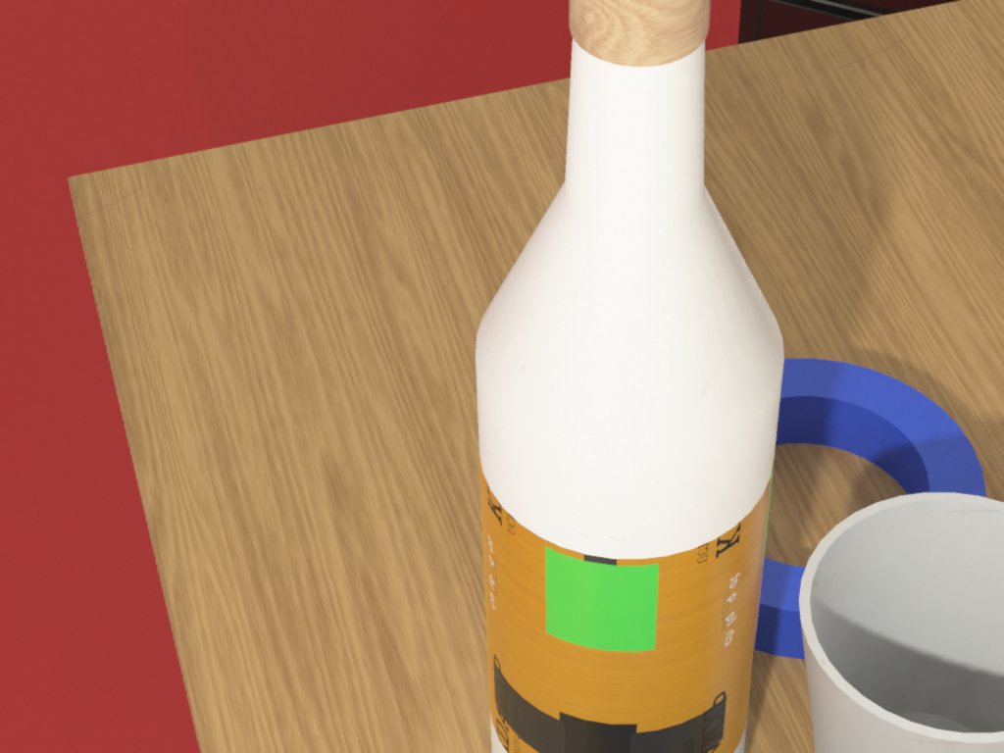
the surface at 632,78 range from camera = 46.2 centimetres.
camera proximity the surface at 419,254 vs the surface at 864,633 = The surface at 864,633.
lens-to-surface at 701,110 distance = 48.0 centimetres.
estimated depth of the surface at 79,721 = 155.1 centimetres.
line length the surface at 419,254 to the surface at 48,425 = 97.5 centimetres.
